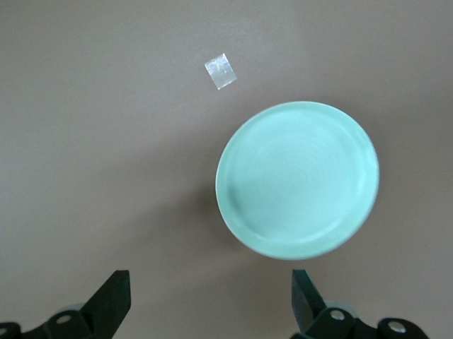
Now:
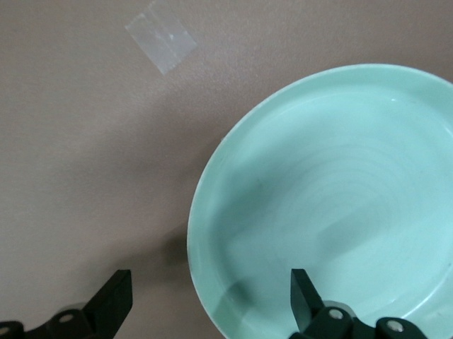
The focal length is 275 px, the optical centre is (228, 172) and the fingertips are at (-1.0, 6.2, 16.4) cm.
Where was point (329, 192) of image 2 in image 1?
[289, 161]
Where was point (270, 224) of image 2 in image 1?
[258, 172]
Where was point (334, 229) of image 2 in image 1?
[290, 181]
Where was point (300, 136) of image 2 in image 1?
[279, 129]
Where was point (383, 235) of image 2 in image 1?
[314, 188]
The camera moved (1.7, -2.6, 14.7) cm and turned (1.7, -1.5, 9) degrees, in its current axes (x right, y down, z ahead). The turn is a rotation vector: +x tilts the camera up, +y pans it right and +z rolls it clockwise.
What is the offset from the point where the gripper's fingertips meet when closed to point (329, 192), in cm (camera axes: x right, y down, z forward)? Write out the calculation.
Same point in image 1: (289, 161)
Lens distortion: small
Corrected for the turn = (289, 161) rotated by (-1.7, 1.5, -9) degrees = (295, 159)
Shift in x = 295 - 329 = -34 px
Pixels from centre = 295 - 228 = 67 px
Depth = (focal length · move right - pixels from centre · move ahead) / shift = (275 · 1.7 - 67 · 14.7) / (-34) = (467.5 - 984.9) / (-34) = -517.4 / (-34) = 15.2 cm
Right of the camera = (x - centre x) · depth / focal length = (329 - 228) · 15.2 / 275 = 5.6 cm
Down from the camera = (y - centre y) · depth / focal length = (192 - 172) · 15.2 / 275 = 1.1 cm
From the fingertips = (right, down, depth) - fingertips = (5.6, 1.1, 15.2) - (-1.0, 6.2, 16.4) = (6.6, -5.1, -1.2) cm
Would the fingertips close on that exact spot? no
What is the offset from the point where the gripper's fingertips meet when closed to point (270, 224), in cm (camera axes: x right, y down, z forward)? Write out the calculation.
Same point in image 1: (258, 172)
Lens distortion: small
Corrected for the turn = (258, 172) rotated by (-1.7, 1.5, -9) degrees = (266, 175)
Shift in y = 175 - 224 = -49 px
Pixels from centre = 175 - 172 = 3 px
Depth = (focal length · move down - pixels from centre · move ahead) / shift = (275 · (-2.6) - 3 · 14.7) / (-49) = (-715 - 44.1) / (-49) = -759.1 / (-49) = 15.5 cm
Right of the camera = (x - centre x) · depth / focal length = (270 - 228) · 15.5 / 275 = 2.4 cm
Down from the camera = (y - centre y) · depth / focal length = (224 - 172) · 15.5 / 275 = 2.9 cm
From the fingertips = (right, down, depth) - fingertips = (2.4, 2.9, 15.5) - (-1.0, 6.2, 16.4) = (3.4, -3.3, -0.9) cm
Would the fingertips close on that exact spot? no
